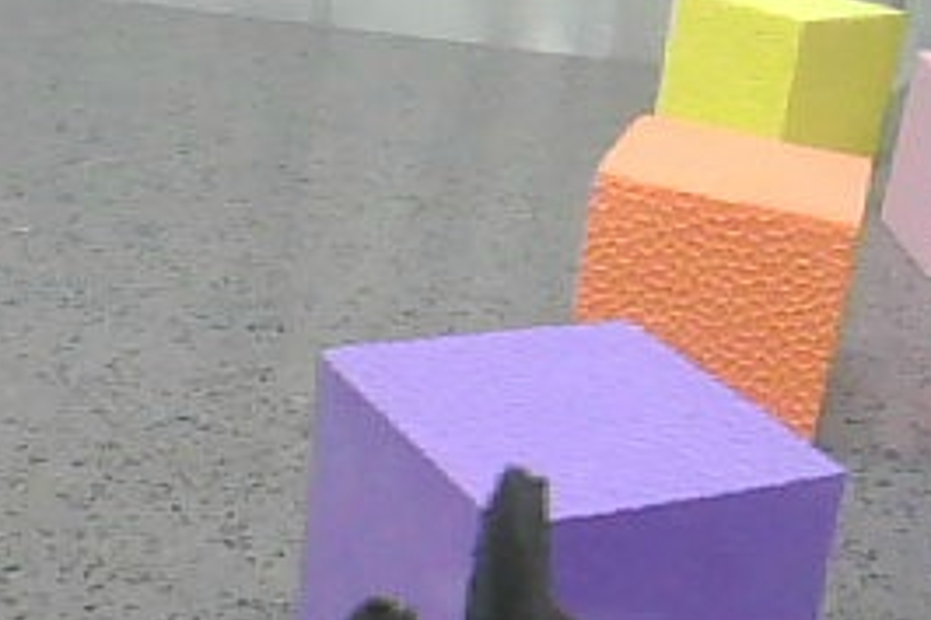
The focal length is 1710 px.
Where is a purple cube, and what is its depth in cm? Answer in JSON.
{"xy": [698, 506], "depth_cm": 24.0}
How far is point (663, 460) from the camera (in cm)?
24.9
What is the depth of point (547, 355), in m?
0.279
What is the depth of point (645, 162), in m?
0.391
